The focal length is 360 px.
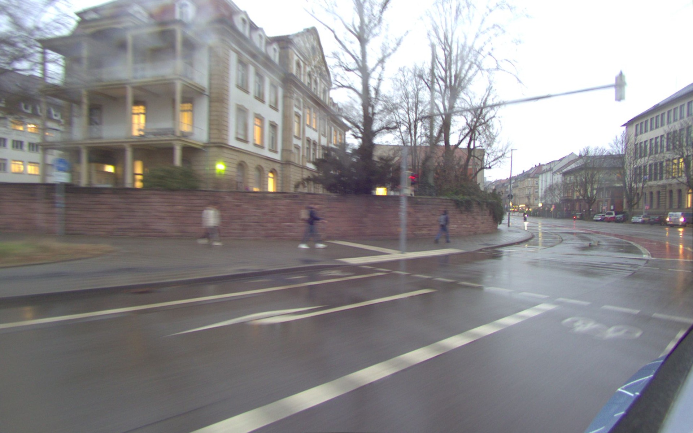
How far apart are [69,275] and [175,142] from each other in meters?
20.2

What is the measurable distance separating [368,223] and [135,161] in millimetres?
24266

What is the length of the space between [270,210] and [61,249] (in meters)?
8.35

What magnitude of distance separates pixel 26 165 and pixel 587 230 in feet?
260

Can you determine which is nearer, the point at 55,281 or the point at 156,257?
the point at 55,281

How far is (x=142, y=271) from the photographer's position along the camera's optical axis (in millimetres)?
8523

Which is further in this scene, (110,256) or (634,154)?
(634,154)

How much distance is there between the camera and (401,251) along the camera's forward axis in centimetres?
1445

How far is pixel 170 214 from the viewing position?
53.8ft

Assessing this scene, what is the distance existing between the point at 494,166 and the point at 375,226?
2255 cm

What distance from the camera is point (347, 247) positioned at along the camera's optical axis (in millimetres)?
15162

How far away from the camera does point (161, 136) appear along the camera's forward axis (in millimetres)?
26212

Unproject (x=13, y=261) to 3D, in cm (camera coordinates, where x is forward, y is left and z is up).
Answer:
(862, 790, -115)

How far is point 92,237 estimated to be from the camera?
602 inches

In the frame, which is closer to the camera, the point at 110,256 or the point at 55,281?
the point at 55,281

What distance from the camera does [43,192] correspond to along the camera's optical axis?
53.9 ft

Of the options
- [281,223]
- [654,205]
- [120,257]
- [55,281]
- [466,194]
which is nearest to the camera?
[55,281]

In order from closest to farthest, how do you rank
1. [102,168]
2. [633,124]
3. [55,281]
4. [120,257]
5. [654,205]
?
[55,281]
[120,257]
[102,168]
[654,205]
[633,124]

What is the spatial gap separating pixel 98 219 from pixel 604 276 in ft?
63.0

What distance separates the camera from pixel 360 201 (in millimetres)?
18745

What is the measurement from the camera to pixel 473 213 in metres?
24.2

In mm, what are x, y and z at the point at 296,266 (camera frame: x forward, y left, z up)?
(9900, 1257, -1437)

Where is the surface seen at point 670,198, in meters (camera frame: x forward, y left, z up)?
(59.03, -54.16, 2.24)
